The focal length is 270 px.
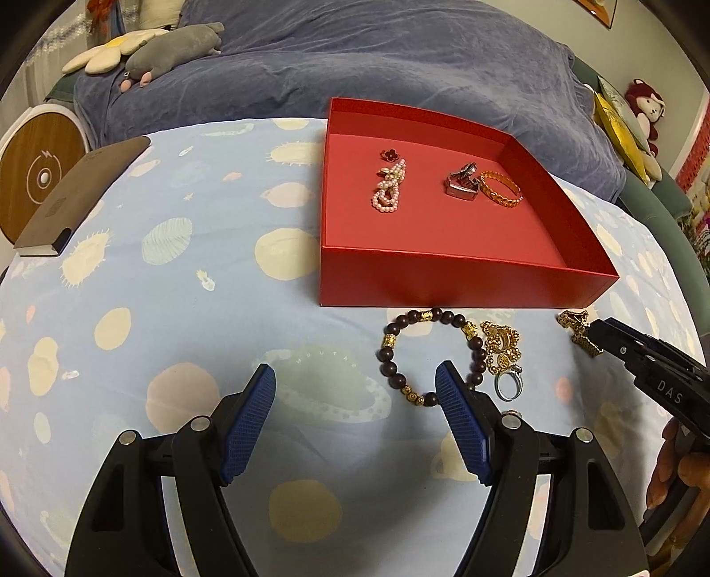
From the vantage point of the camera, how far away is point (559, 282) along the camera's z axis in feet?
0.501

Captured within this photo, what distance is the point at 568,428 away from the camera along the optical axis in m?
0.131

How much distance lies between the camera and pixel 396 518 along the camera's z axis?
0.331 feet

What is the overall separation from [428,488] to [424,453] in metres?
0.019

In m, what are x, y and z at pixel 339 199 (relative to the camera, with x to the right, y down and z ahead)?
(-0.014, -0.081, 0.215)

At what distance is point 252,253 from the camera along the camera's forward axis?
175 millimetres

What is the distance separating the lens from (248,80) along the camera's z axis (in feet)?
1.778

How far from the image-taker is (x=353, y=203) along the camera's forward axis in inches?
8.43

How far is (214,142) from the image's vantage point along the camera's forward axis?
260 millimetres

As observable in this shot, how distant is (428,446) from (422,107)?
804mm

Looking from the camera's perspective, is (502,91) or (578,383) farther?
(502,91)

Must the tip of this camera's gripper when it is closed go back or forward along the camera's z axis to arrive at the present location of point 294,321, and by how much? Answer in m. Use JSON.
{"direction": "forward", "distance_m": 0.023}

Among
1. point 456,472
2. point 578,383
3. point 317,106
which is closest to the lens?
point 456,472

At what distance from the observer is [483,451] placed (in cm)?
6.5

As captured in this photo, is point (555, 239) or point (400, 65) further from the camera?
point (400, 65)

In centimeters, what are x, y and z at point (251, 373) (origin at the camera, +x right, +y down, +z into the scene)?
(-5.5, 3.9, 13.3)

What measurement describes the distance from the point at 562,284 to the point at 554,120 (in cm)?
104.8

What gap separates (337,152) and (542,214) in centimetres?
23.5

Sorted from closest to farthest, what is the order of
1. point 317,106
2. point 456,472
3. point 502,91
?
point 456,472
point 317,106
point 502,91

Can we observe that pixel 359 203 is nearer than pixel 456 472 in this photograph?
No

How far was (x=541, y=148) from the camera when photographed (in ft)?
2.201

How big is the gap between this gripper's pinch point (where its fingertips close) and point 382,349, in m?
0.022

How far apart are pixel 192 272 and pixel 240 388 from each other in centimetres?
8.8

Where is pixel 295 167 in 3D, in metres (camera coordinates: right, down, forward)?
(-0.058, -0.124, 0.237)

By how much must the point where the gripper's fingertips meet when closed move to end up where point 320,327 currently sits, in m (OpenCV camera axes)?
(-0.020, -0.018, 0.023)

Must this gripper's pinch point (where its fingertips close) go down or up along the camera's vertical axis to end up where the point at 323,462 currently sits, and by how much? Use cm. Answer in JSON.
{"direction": "down", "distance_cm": 4.3}

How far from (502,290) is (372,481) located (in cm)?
13.4
